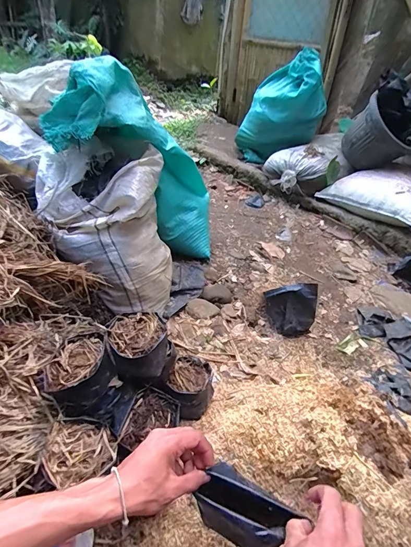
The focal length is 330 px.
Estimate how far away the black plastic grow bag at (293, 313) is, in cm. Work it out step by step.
Edge pixels: (264, 306), (316, 306)
True size ≈ 15.6 cm
Size in the image = 316 - 264 = 52 px
Distance from the camera = focal length × true size / size in the image = 330 × 15.6 / 52 = 99.0 cm
